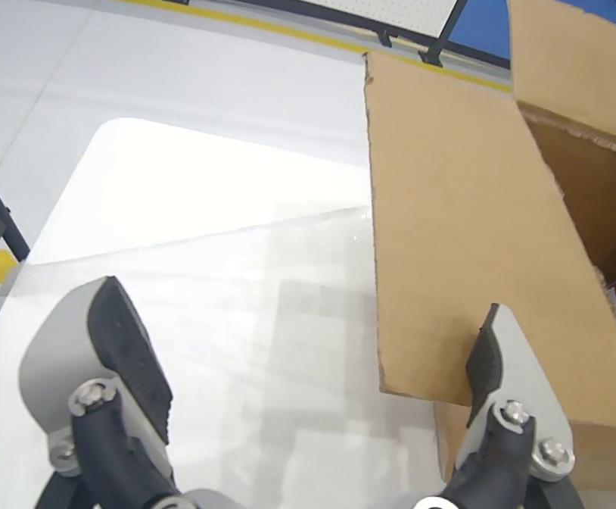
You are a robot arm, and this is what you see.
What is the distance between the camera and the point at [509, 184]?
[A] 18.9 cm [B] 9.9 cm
A
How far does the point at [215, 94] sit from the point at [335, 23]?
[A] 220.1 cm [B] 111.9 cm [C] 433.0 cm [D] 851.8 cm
B
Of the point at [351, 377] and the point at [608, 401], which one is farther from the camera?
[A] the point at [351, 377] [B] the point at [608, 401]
A
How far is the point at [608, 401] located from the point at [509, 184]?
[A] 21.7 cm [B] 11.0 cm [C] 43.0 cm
B
